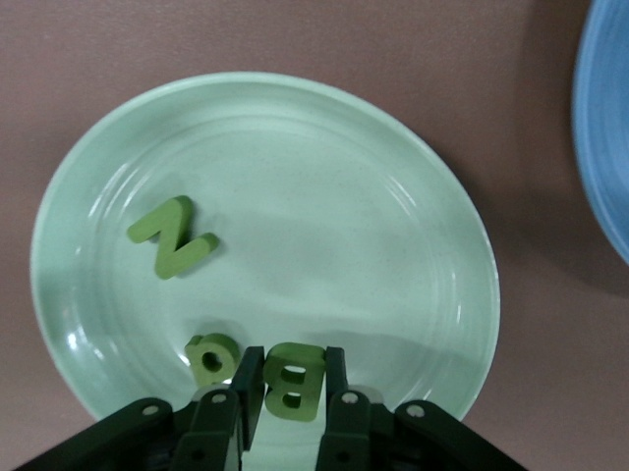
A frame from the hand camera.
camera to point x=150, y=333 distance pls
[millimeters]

Approx. 193 millimeters.

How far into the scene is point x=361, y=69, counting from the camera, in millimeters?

Approx. 152 millimeters.

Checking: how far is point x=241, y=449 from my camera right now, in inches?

Approx. 4.7 inches.

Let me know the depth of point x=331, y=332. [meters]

Approx. 0.184 meters.

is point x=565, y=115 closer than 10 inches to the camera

Yes.

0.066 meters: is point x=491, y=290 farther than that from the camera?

Yes.

